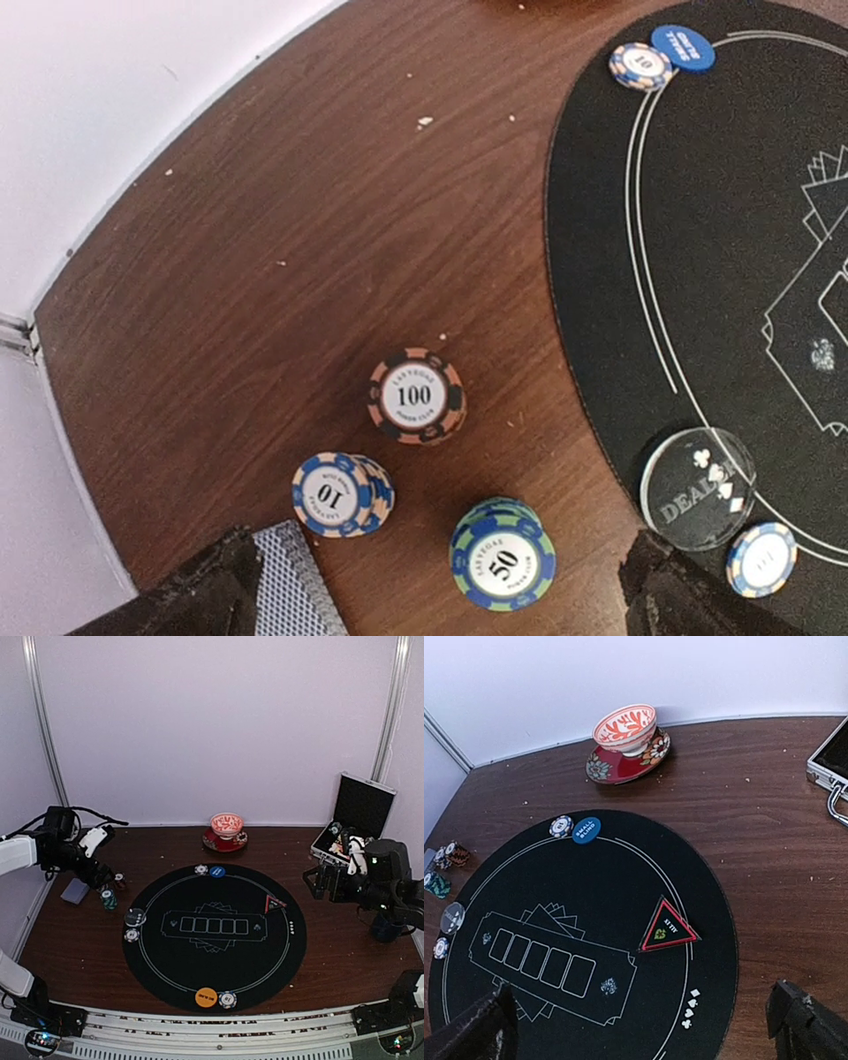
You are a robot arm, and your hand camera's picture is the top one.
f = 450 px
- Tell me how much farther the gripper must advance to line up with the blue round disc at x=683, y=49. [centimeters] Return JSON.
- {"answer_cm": 23.9}
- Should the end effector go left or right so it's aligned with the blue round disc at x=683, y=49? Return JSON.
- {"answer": "right"}
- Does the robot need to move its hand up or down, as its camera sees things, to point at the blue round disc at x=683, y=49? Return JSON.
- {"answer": "up"}
